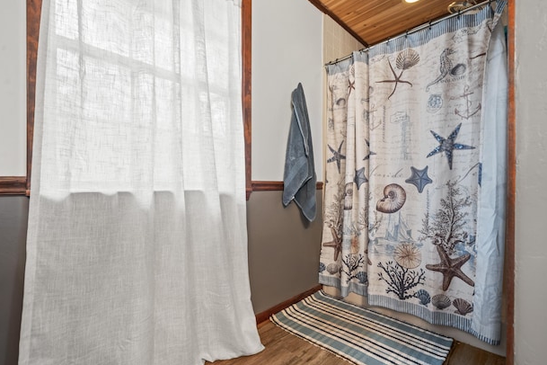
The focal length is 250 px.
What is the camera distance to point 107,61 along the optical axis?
3.15ft

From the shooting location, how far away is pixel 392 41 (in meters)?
1.57

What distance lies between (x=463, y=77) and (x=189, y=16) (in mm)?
1401

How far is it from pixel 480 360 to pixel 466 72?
4.64ft

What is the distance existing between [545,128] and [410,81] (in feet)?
3.45

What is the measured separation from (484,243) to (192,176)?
1.38 m

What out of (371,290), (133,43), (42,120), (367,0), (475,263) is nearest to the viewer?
(42,120)

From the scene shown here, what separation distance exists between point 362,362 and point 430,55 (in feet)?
5.43

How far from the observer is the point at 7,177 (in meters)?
0.83

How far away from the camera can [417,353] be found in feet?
3.97

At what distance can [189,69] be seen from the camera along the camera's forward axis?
1.17m

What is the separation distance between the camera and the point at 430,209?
4.57 ft

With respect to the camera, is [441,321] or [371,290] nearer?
[441,321]

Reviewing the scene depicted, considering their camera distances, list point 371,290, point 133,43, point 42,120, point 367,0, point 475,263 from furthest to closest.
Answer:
point 367,0, point 371,290, point 475,263, point 133,43, point 42,120

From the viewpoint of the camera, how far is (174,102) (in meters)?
1.10

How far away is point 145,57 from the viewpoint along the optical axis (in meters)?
1.03

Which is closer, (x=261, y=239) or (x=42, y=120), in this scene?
(x=42, y=120)

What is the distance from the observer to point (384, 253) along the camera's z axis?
5.10 feet

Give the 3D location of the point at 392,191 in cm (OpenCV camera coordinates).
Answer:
(74, 6, 154)

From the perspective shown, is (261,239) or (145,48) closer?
(145,48)

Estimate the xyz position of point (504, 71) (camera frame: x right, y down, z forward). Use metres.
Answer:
(1.05, -0.50, 1.13)

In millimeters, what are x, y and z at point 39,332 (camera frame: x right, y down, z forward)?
(-758, 486, 817)

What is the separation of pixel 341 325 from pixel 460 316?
2.02ft
